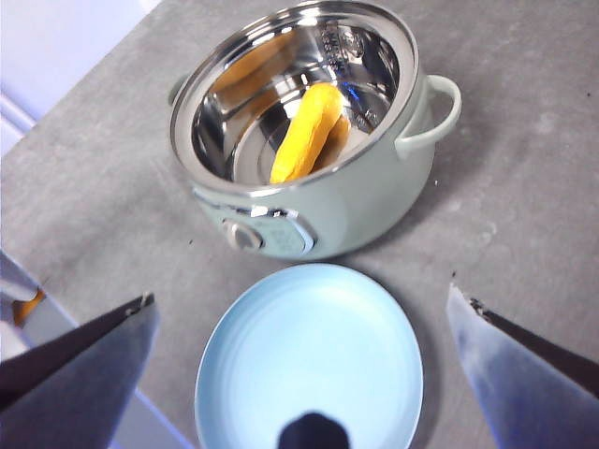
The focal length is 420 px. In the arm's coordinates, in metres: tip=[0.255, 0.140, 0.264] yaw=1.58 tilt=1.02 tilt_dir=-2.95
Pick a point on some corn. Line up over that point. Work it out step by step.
Corn: pixel (311, 131)
Going straight down, the gripper lands at: (393, 438)
Gap right in the picture ≈ -0.042 m
Gap up in the picture ≈ 0.259 m
Picture right, in the arm's axes = (cos(yaw), sin(yaw)) = (cos(1.58), sin(1.58)) = (-0.009, 1.000)
Picture up, in the arm's axes = (-sin(yaw), cos(yaw)) = (-1.000, -0.009)
Move = gap right * picture right + gap up * picture up = -0.042 * (-0.009, 1.000) + 0.259 * (-1.000, -0.009) = (-0.259, -0.044) m
Target = tip + move = (0.255, 0.140) + (-0.259, -0.044) = (-0.004, 0.096) m
Length of the move = sqrt((-0.259)^2 + (-0.044)^2) = 0.263 m
Lined up before moving (within 0.02 m)? 0.263 >= 0.02, so no
